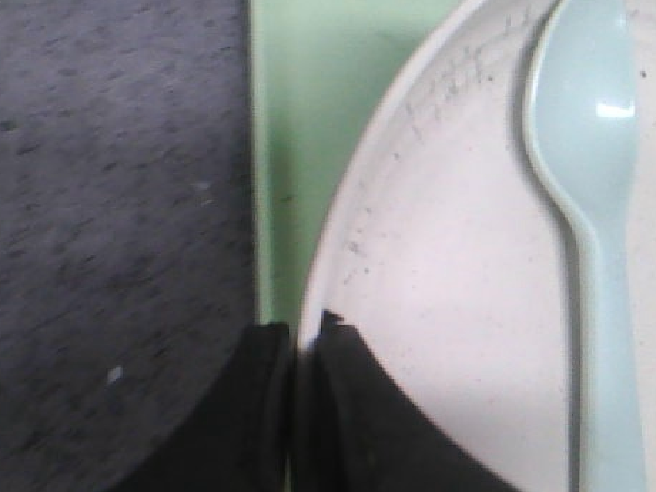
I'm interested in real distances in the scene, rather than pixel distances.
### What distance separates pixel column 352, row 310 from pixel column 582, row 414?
68 mm

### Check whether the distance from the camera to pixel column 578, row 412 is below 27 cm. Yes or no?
Yes.

